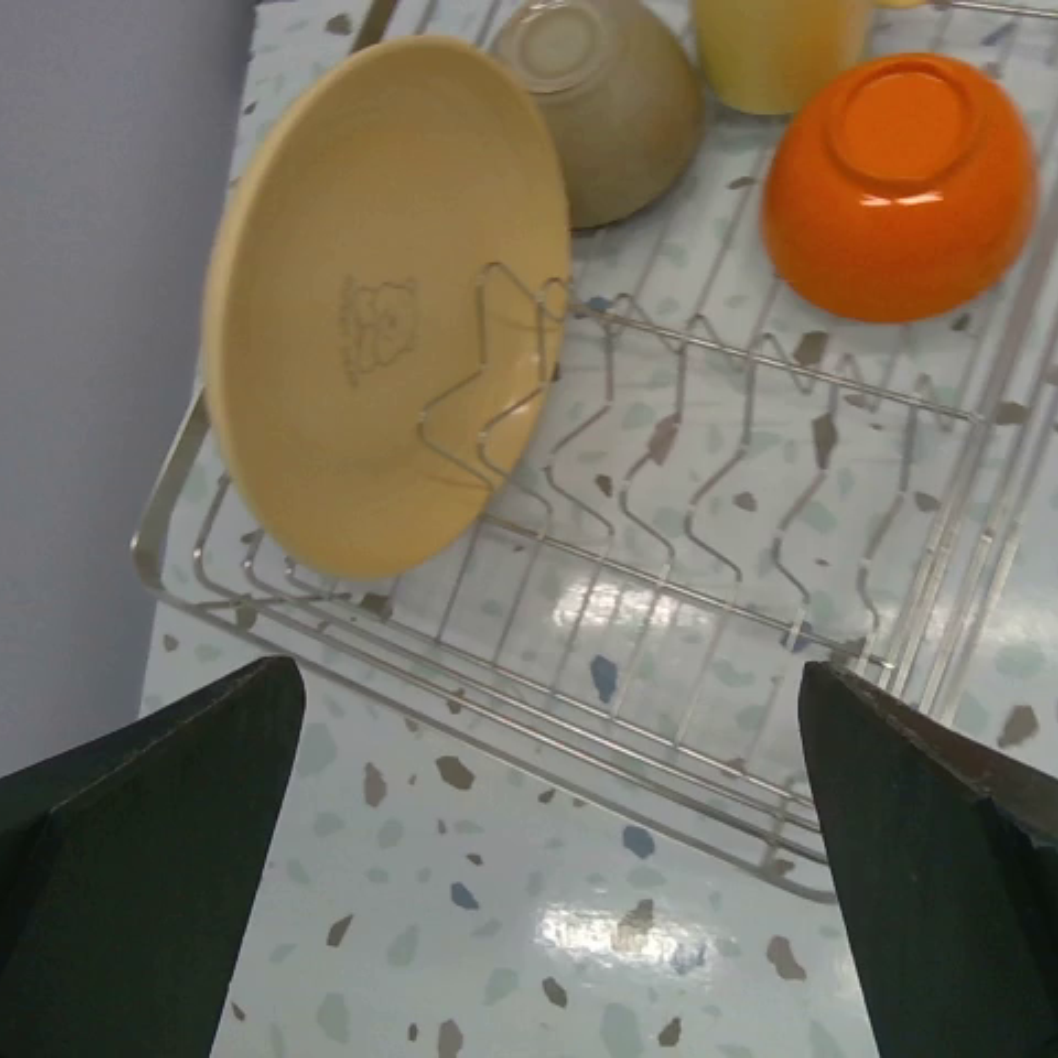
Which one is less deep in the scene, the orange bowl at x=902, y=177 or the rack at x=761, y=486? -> Should be the orange bowl.
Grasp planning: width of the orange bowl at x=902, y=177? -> 0.11 m, roughly.
